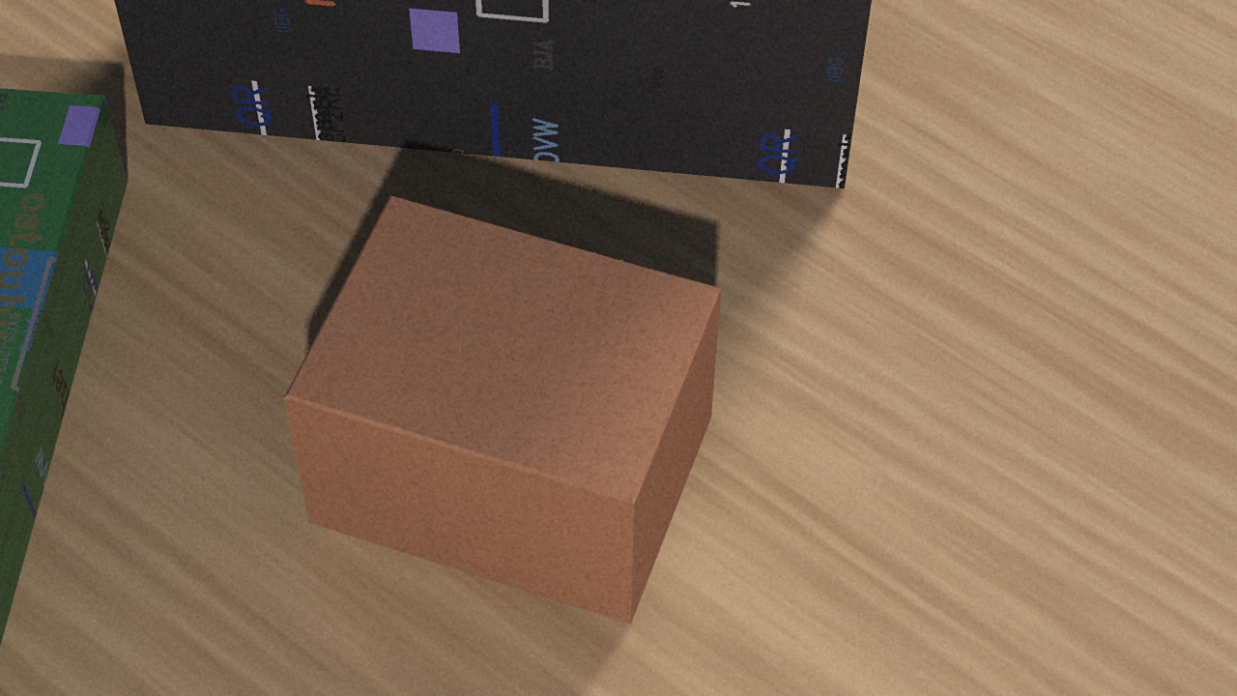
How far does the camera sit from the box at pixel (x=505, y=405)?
Close to 51.9 cm.
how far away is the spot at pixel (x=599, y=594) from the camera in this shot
54.4 cm, roughly.
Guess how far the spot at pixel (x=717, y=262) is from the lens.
Depth: 61.7 cm.
